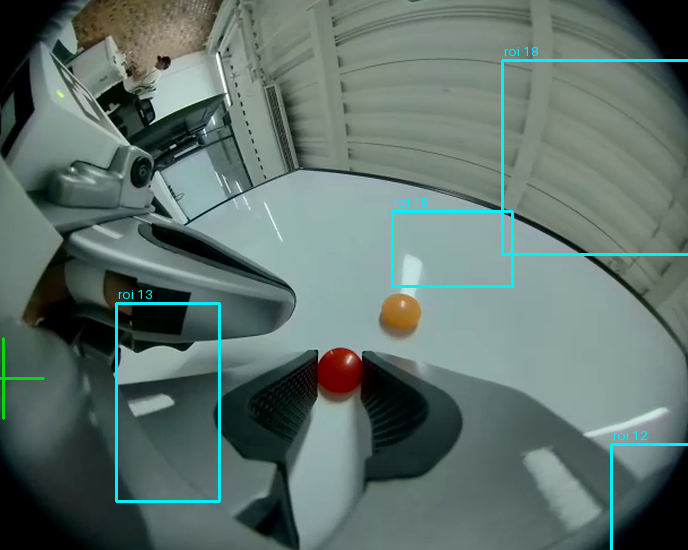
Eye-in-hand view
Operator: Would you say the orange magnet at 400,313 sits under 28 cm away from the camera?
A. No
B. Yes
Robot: B
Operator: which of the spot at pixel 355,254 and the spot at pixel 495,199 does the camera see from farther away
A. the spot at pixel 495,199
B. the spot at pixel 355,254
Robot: A
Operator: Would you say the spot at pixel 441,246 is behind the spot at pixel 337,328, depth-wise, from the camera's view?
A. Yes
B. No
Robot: A
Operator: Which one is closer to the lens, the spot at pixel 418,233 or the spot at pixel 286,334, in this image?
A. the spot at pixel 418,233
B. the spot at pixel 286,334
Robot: B
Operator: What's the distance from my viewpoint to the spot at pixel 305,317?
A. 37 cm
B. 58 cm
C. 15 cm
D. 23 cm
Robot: C
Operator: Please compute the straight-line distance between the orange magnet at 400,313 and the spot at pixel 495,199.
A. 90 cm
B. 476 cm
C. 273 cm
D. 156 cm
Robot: D
